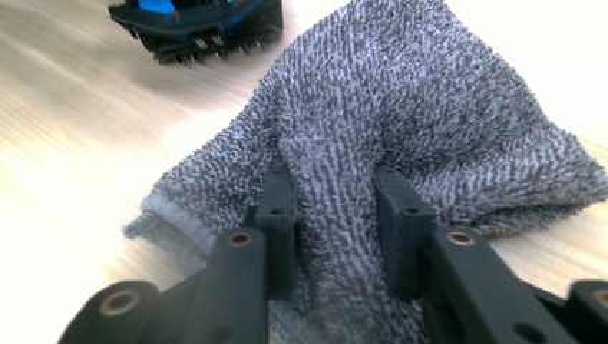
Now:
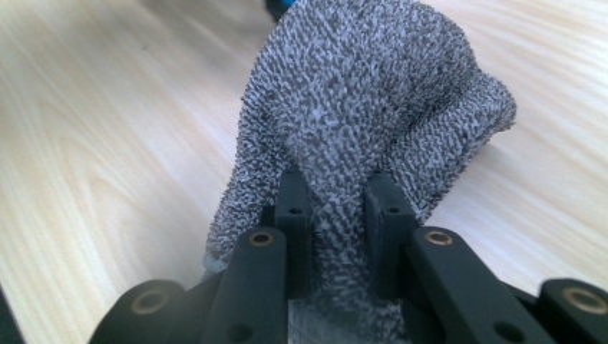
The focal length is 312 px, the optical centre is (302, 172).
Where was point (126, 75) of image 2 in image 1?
out of view
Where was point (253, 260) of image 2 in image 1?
on the gripper
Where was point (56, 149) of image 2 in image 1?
out of view
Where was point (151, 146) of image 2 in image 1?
out of view
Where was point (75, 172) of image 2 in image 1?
out of view
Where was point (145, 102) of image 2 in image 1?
out of view
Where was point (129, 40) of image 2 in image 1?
out of view
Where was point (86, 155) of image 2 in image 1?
out of view
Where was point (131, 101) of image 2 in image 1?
out of view
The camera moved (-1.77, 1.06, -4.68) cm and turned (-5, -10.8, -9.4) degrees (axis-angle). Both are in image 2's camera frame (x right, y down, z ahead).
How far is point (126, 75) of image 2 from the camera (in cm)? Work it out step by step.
Same point in image 1: out of view, so can't triangulate
Depth by eye ≈ 21.2 cm
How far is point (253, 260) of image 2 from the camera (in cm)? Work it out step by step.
Same point in image 1: it moves with the camera, so can't triangulate
Depth by eye ≈ 6.3 cm
